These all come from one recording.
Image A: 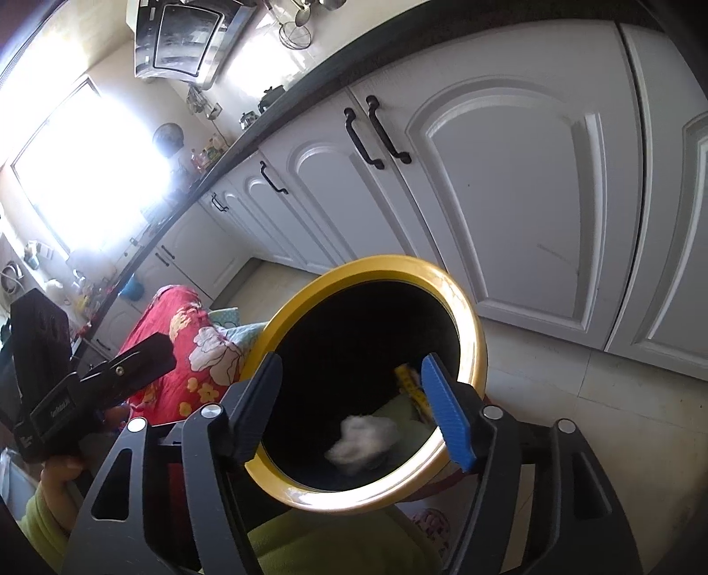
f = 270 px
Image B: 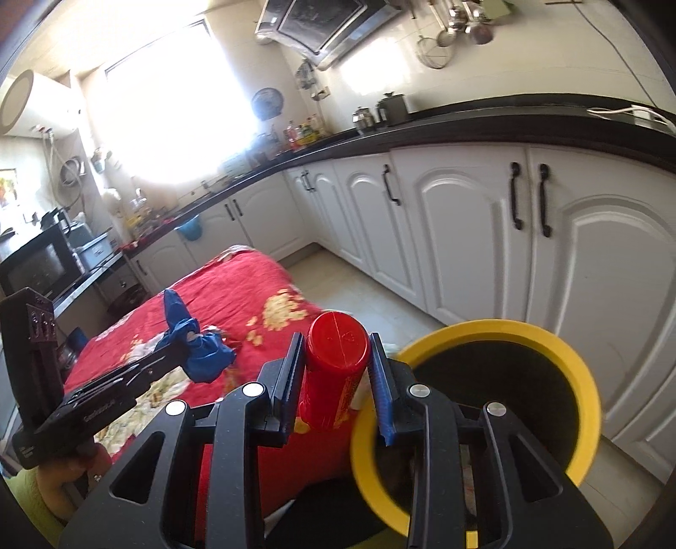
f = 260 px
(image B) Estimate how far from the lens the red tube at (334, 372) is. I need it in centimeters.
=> 10
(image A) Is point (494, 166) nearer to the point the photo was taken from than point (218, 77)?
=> yes
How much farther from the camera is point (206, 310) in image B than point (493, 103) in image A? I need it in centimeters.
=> 24
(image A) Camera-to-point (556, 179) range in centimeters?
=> 25
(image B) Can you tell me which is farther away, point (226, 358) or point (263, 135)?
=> point (263, 135)
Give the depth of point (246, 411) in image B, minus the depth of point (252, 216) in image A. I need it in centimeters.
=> -109
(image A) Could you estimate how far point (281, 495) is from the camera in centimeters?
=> 17
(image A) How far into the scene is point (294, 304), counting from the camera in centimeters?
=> 35
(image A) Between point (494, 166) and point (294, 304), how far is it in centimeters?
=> 33
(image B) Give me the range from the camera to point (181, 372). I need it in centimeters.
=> 34
